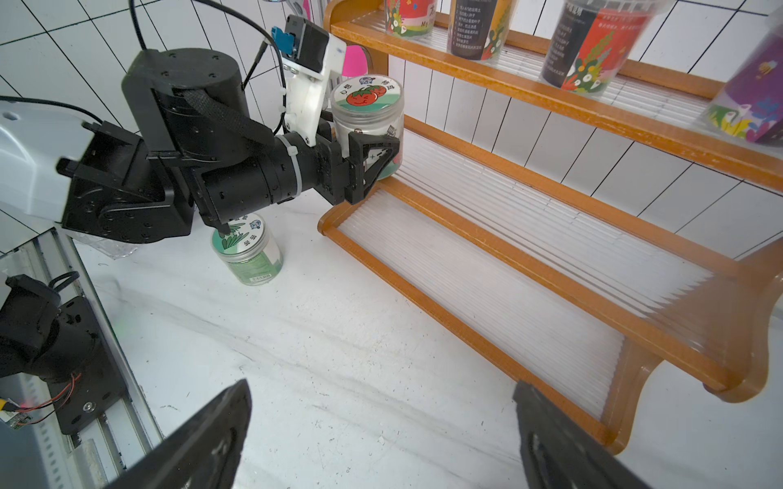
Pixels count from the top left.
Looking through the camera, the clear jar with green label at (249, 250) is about 400 millimeters away.
